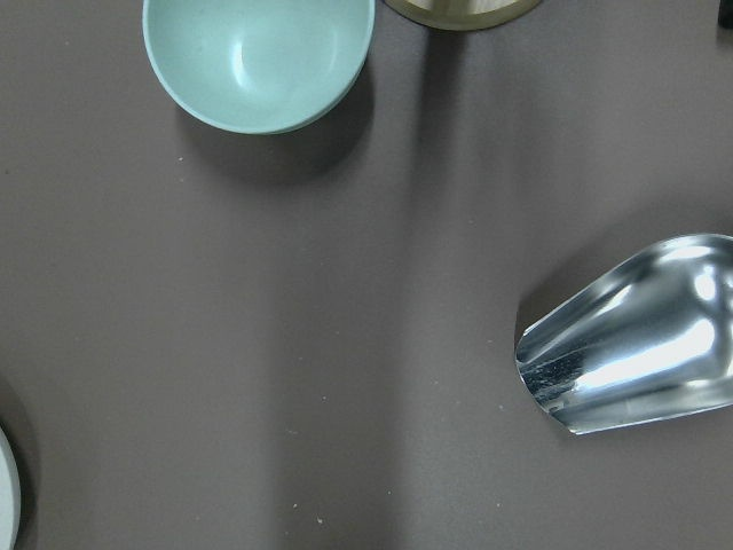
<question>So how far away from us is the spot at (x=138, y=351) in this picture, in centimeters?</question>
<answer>36.5 centimeters</answer>
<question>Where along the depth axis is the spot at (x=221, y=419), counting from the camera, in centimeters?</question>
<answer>35.8 centimeters</answer>
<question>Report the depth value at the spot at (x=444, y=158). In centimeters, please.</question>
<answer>33.7 centimeters</answer>
